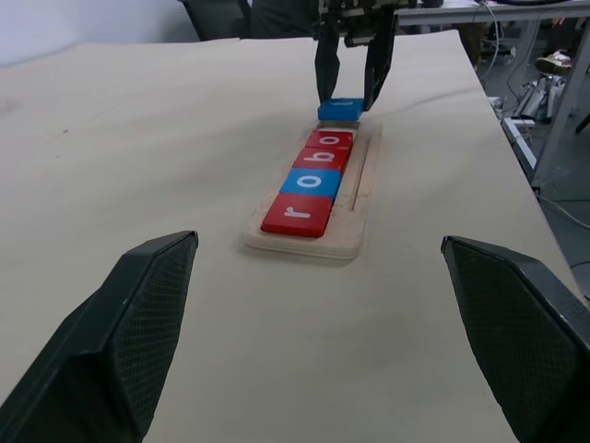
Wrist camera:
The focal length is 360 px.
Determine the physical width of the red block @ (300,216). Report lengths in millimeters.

35mm or so.

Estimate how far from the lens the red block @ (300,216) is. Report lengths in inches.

Maybe 7.9in.

